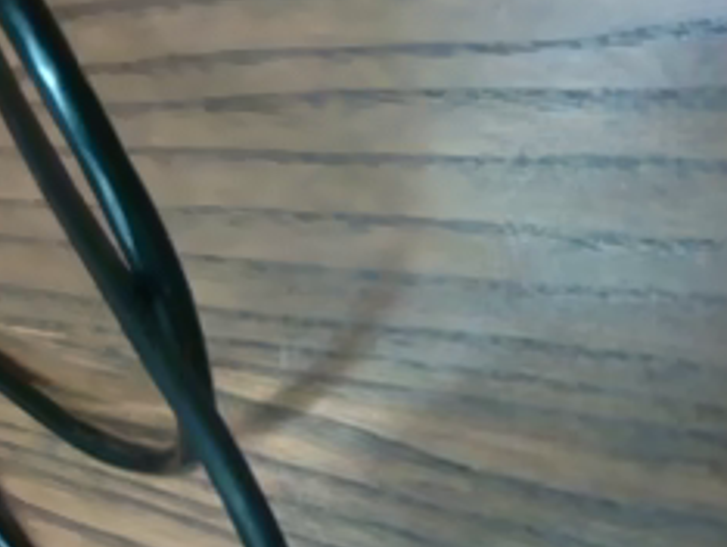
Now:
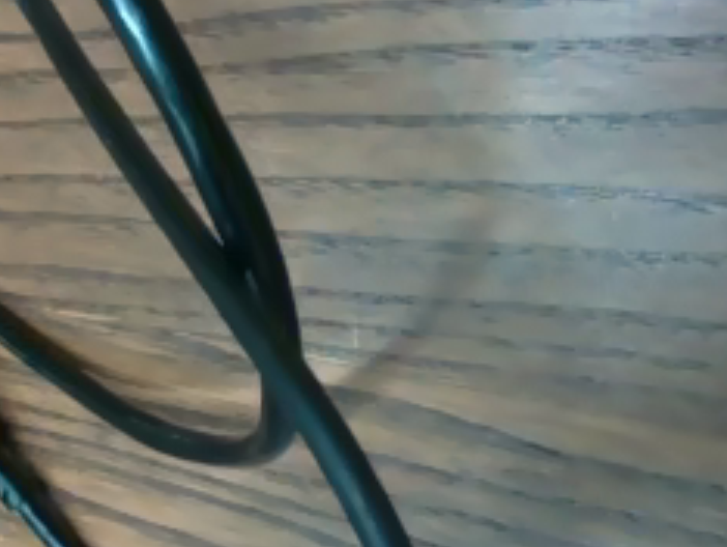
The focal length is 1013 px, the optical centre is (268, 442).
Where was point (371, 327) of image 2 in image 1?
[298, 349]
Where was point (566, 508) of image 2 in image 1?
[475, 521]
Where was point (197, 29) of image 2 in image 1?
[140, 68]
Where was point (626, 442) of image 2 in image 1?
[527, 460]
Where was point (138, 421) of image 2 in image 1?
[82, 433]
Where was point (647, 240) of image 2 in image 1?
[545, 274]
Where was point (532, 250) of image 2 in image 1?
[443, 280]
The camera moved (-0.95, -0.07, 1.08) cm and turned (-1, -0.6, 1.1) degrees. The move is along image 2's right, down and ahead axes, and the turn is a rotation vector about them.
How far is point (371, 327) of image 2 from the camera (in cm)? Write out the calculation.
In image 1: (298, 349)
Lens distortion: small
Without the rotation = (298, 349) rotated by (1, 0.6, -1.1) degrees = (307, 330)
Shift in x = 307 - 371 = -64 px
Pixels from centre = 307 - 268 = 39 px
Depth = (focal length · move right - pixels from centre · move ahead) / shift = (1013 · (-0.95) - 39 · 1.08) / (-64) = (-962.35 - 42.12) / (-64) = -1004.47 / (-64) = 15.7 cm
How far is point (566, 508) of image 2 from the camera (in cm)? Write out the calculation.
In image 1: (475, 521)
Lens distortion: small
Without the rotation = (475, 521) rotated by (1, 0.6, -1.1) degrees = (487, 499)
Shift in x = 487 - 566 = -79 px
Pixels from centre = 487 - 268 = 219 px
Depth = (focal length · move right - pixels from centre · move ahead) / shift = (1013 · (-0.95) - 219 · 1.08) / (-79) = (-962.35 - 236.52) / (-79) = -1198.87 / (-79) = 15.2 cm
